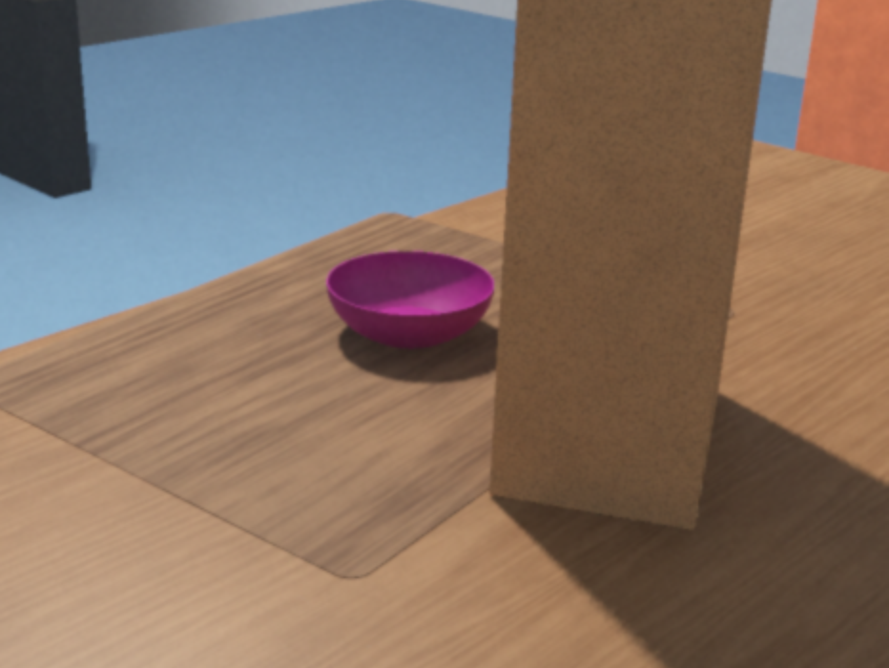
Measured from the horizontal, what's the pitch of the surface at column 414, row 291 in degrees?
approx. 43°
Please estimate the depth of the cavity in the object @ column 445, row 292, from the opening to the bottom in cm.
approx. 3 cm
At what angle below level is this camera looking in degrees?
approx. 25°
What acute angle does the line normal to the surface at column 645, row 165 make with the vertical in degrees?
approx. 90°
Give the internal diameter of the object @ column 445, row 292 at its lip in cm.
approx. 10 cm
